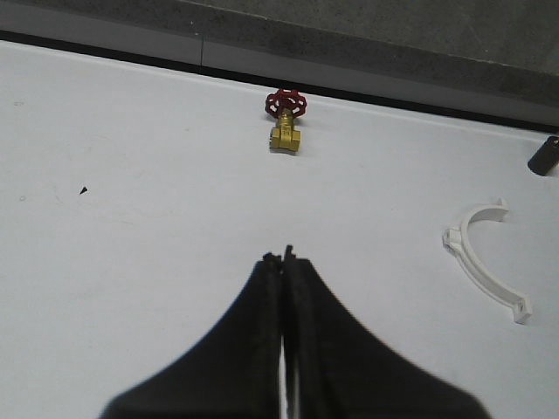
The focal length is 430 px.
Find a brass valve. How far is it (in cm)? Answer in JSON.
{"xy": [286, 105], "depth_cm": 52.3}
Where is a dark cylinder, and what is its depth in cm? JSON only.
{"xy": [544, 161], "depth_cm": 55.9}
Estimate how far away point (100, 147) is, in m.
0.456
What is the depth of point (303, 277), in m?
0.111
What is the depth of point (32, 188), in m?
0.404
